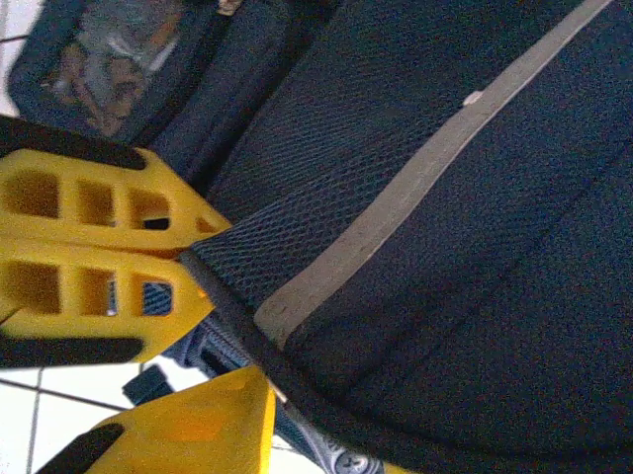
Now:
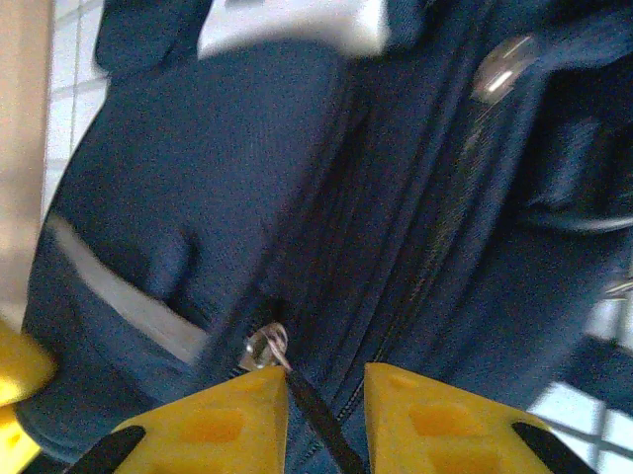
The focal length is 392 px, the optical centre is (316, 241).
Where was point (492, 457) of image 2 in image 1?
on the gripper
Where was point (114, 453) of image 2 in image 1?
on the gripper
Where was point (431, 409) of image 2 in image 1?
on the gripper
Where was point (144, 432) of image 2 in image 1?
on the gripper
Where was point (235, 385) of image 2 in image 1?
on the gripper
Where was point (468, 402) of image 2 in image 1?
on the gripper
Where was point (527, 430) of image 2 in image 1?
on the gripper
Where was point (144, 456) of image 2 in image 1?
on the gripper
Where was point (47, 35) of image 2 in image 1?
out of view
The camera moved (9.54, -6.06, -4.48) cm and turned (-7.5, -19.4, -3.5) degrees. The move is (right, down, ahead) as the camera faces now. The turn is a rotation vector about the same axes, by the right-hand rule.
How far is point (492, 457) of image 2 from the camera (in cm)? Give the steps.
Match in image 1: it moves with the camera, so can't triangulate
Depth by eye ≈ 5.7 cm
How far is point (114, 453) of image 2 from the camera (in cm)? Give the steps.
Match in image 1: it moves with the camera, so can't triangulate
Depth by eye ≈ 5.7 cm
